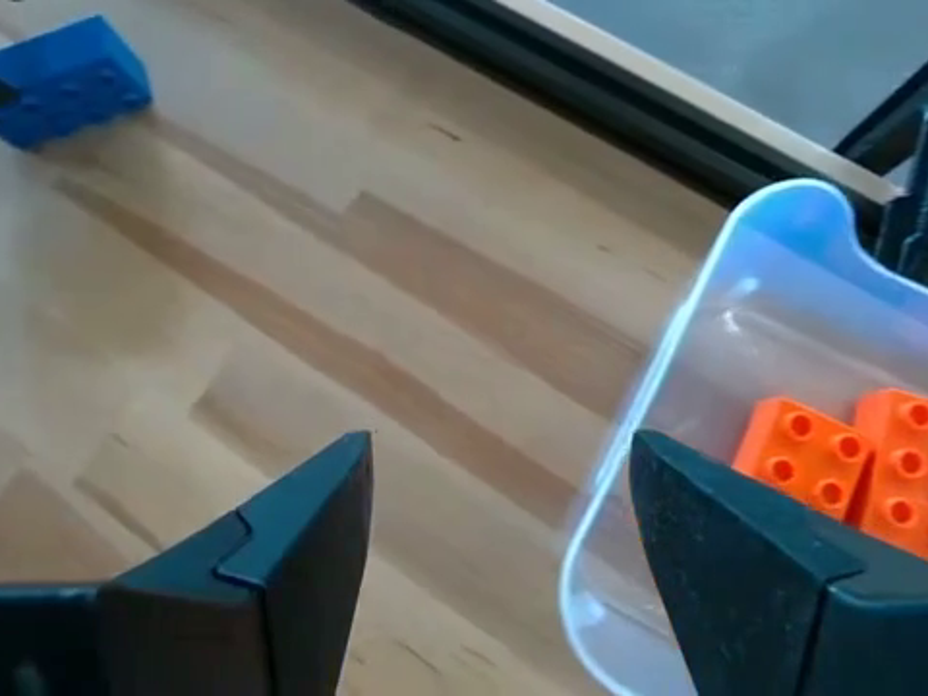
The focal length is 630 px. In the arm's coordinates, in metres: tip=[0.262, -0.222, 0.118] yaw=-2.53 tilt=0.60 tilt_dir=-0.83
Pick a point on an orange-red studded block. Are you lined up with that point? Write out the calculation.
Orange-red studded block: pixel (805, 453)
Spot straight below the gripper: (510, 480)
Error right in the image ~ 0.097 m
Error up in the image ~ 0.008 m
Image right, in the arm's axes = (cos(yaw), sin(yaw)) = (cos(-2.53), sin(-2.53)) = (-0.819, -0.574)
Image up, in the arm's axes = (-sin(yaw), cos(yaw)) = (0.574, -0.819)
Move = error right * image right + error up * image up = 0.097 * (-0.819, -0.574) + 0.008 * (0.574, -0.819) = (-0.075, -0.062) m
Target = tip + move = (0.262, -0.222) + (-0.075, -0.062) = (0.187, -0.284) m
Length of the move = sqrt((-0.075)**2 + (-0.062)**2) = 0.097 m
Lined up (within 0.02 m)? 0.097 >= 0.02, so no
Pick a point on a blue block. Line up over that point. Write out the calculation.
Blue block: pixel (74, 68)
Spot straight below the gripper: (510, 480)
Error right in the image ~ -0.166 m
Error up in the image ~ 0.155 m
Image right, in the arm's axes = (cos(yaw), sin(yaw)) = (cos(-2.53), sin(-2.53)) = (-0.819, -0.574)
Image up, in the arm's axes = (-sin(yaw), cos(yaw)) = (0.574, -0.819)
Move = error right * image right + error up * image up = -0.166 * (-0.819, -0.574) + 0.155 * (0.574, -0.819) = (0.225, -0.032) m
Target = tip + move = (0.262, -0.222) + (0.225, -0.032) = (0.487, -0.254) m
Length of the move = sqrt(0.225**2 + (-0.032)**2) = 0.227 m
Lined up already (within 0.02 m)? 0.227 >= 0.02, so no
